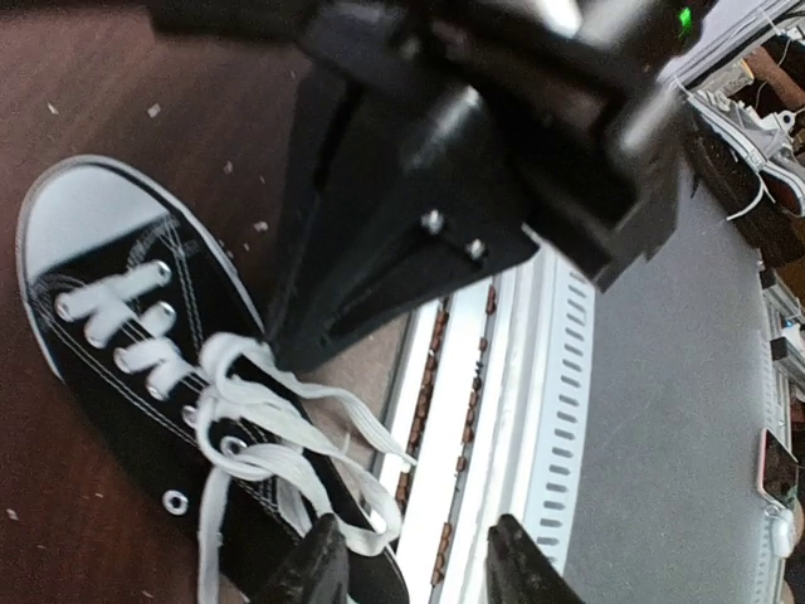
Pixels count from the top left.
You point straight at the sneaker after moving 4 in to the left and 1 in up.
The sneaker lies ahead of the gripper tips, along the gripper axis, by 2 in.
